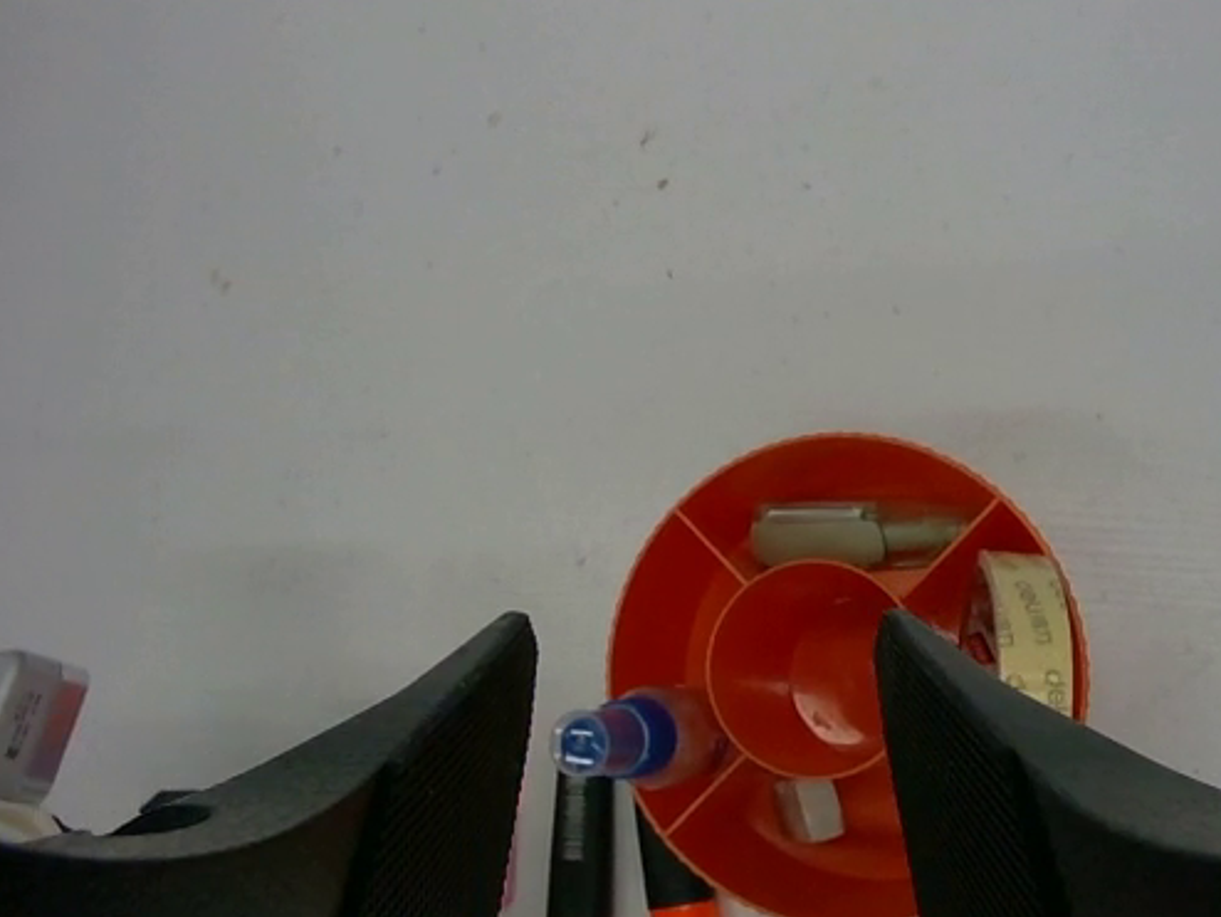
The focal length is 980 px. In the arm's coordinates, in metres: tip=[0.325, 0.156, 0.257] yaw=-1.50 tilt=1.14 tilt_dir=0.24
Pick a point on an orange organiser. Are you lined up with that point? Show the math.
Orange organiser: pixel (774, 643)
Spot straight below the gripper: (927, 678)
Gap right in the picture ~ -0.033 m
Gap up in the picture ~ 0.006 m
Picture right, in the arm's axes = (cos(yaw), sin(yaw)) = (cos(-1.50), sin(-1.50)) = (0.071, -0.997)
Picture up, in the arm's axes = (-sin(yaw), cos(yaw)) = (0.997, 0.071)
Move = gap right * picture right + gap up * picture up = -0.033 * (0.071, -0.997) + 0.006 * (0.997, 0.071) = (0.004, 0.033) m
Goal = tip + move = (0.325, 0.156) + (0.004, 0.033) = (0.329, 0.189) m
Length of the move = sqrt(0.004**2 + 0.033**2) = 0.033 m
Lined up (within 0.02 m)? 0.033 >= 0.02, so no
